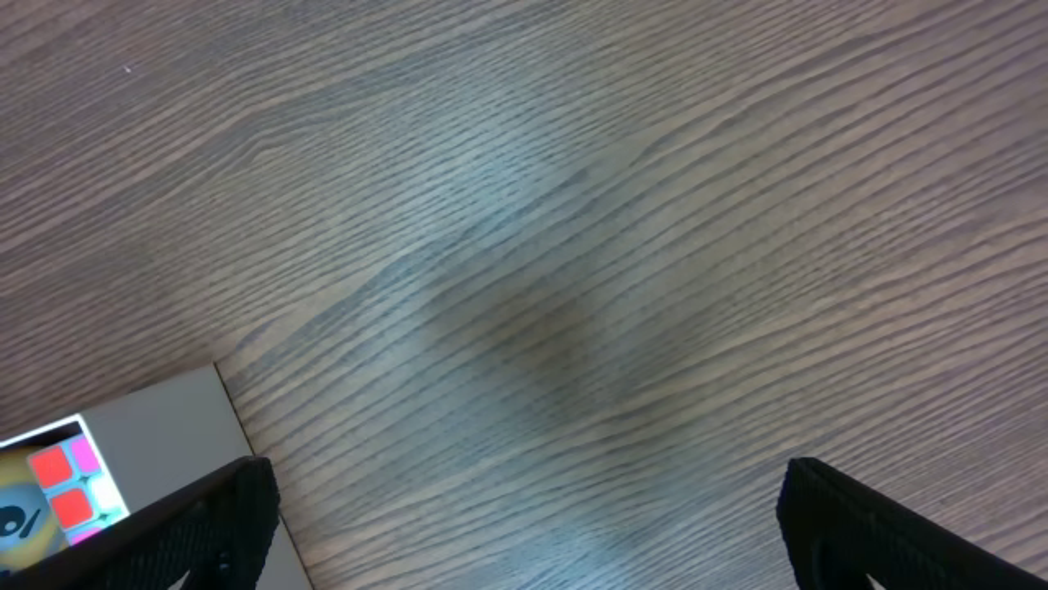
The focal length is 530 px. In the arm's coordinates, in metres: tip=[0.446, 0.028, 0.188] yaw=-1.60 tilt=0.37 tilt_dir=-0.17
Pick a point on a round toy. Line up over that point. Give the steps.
Round toy: at (30, 533)
Where the gripper would land: (502, 334)
Offset right in the picture ~ -0.225 m
Offset up in the picture ~ -0.090 m
Picture right, in the arm's axes = (cos(yaw), sin(yaw)) = (cos(-1.60), sin(-1.60)) = (-0.029, -1.000)
Picture up, in the arm's axes = (-sin(yaw), cos(yaw)) = (1.000, -0.029)
Move = offset right * picture right + offset up * picture up = -0.225 * (-0.029, -1.000) + (-0.090) * (1.000, -0.029) = (-0.083, 0.228) m
Goal = tip + move = (0.446, 0.028) + (-0.083, 0.228) = (0.363, 0.256) m
Length of the move = sqrt((-0.083)**2 + 0.228**2) = 0.243 m
Lined up to begin with (within 0.02 m)? 0.243 >= 0.02, so no
